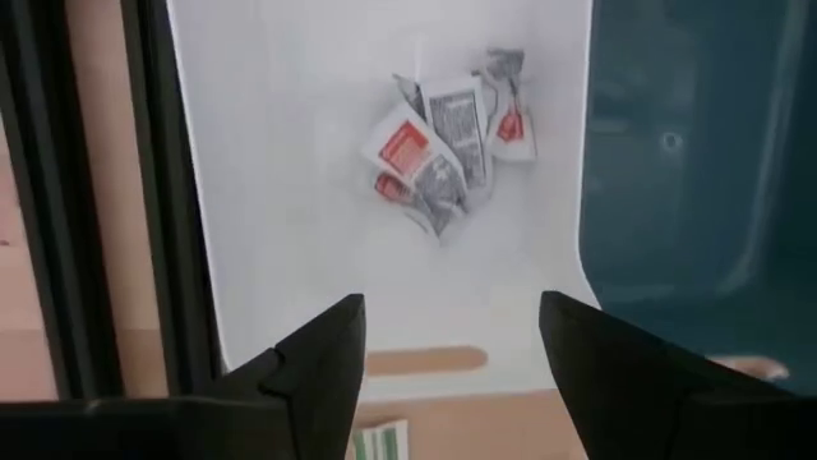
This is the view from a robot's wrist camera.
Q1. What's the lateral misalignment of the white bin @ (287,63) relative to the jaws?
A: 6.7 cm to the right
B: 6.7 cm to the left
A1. B

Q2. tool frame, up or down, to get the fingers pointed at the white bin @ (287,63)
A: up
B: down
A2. A

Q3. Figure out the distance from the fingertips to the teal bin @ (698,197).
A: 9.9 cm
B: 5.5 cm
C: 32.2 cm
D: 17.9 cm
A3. D

